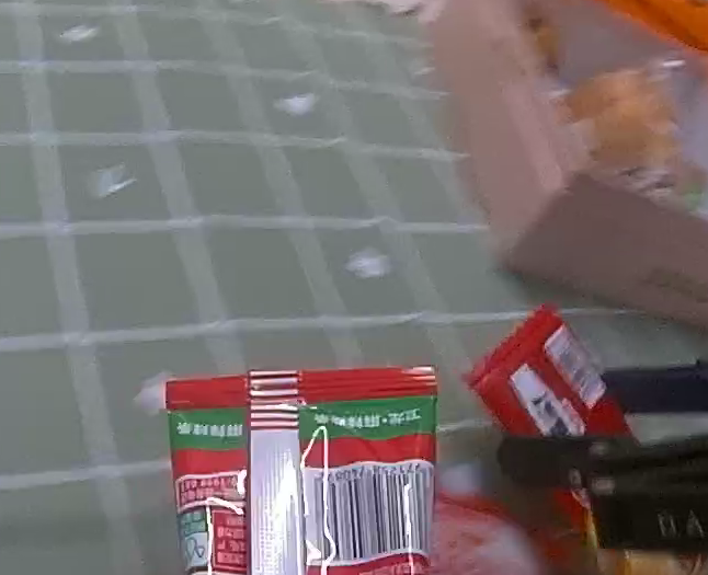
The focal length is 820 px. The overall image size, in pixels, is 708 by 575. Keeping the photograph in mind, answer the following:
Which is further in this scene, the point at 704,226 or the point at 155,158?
the point at 704,226

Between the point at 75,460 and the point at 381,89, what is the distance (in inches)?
10.78

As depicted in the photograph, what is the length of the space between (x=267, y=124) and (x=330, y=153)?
32 mm

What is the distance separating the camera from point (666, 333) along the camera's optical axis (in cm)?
40.4

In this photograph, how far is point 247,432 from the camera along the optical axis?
0.163 metres

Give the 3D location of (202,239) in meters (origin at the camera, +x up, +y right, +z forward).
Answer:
(0.019, -0.058, 0.311)

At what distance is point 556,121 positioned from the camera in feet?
1.157

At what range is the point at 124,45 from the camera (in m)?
0.372

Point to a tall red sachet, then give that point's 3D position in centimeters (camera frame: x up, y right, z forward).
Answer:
(300,545), at (-4.9, -1.0, 14.9)

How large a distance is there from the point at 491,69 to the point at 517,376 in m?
0.199

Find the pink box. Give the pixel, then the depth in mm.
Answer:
(651, 239), 365 mm

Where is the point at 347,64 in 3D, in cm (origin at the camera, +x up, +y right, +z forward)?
(12.2, -0.2, 43.6)

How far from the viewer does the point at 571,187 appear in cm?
33.8

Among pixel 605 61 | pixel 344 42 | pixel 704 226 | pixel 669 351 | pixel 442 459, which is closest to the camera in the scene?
pixel 442 459

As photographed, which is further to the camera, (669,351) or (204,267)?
(669,351)

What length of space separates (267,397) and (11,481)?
102 mm

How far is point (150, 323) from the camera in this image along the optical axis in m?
0.277

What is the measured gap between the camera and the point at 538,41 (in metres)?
0.480

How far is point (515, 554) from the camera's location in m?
0.257
